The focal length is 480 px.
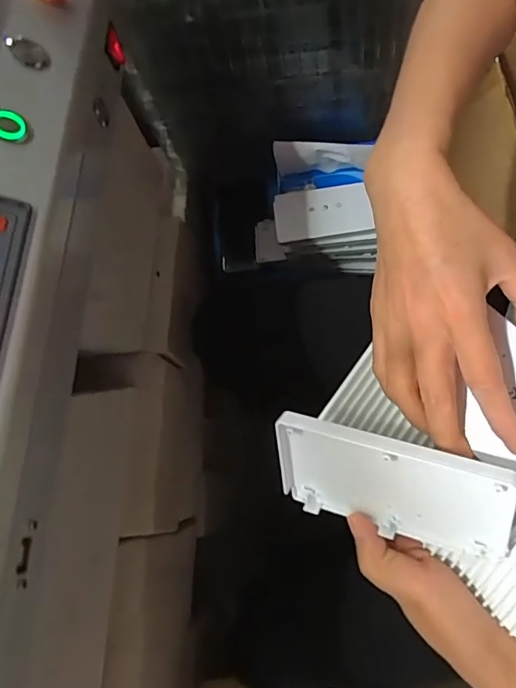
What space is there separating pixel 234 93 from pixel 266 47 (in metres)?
0.07

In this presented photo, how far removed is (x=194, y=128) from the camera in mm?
664

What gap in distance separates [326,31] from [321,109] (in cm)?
11.2

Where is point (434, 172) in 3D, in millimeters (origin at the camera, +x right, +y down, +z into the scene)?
(101, -97, 244)

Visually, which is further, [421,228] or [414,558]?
[414,558]

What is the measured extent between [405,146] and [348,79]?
42.3 cm

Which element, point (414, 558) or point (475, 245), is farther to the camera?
point (414, 558)

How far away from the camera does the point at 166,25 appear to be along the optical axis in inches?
20.60

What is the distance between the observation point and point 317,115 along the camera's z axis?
645 millimetres

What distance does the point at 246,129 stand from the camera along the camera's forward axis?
2.199 feet

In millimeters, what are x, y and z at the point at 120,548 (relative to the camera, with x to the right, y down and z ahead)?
(-123, 199, 549)

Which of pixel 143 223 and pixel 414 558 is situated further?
pixel 143 223

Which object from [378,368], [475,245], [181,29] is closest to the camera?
[475,245]

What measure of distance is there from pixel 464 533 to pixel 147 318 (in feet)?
1.51

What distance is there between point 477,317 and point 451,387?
44 millimetres

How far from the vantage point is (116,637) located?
1.739 ft

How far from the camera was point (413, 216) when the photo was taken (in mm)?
247

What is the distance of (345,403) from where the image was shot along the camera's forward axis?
1.098ft

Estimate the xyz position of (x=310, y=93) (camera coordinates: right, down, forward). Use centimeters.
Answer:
(8.0, -34.1, 61.3)

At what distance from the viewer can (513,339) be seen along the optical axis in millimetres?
263

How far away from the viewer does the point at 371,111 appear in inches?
25.31

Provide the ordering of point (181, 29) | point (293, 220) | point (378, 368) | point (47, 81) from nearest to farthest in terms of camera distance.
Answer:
point (378, 368) → point (47, 81) → point (181, 29) → point (293, 220)

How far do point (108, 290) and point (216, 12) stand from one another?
0.33 metres
